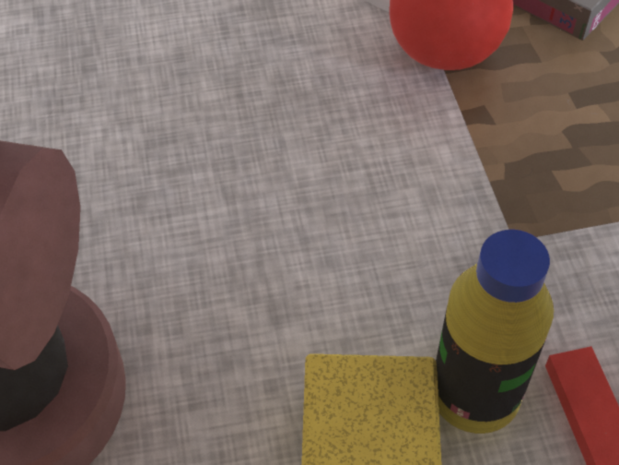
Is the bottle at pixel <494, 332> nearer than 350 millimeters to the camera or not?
no
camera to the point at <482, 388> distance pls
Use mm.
about 487 millimeters
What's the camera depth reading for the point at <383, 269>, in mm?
about 589 millimeters
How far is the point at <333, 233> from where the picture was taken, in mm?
about 604 millimeters
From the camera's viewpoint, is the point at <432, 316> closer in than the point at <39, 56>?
yes
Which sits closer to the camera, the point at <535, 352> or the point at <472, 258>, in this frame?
the point at <535, 352>
